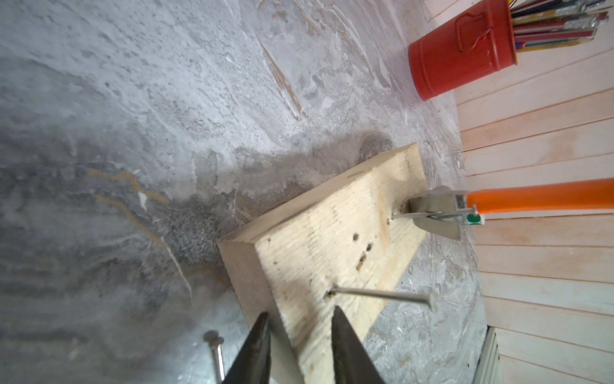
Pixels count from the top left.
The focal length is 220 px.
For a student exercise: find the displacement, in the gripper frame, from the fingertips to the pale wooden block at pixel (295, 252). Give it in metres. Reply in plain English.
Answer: Should be 0.003 meters left, 0.025 meters up and 0.011 meters forward.
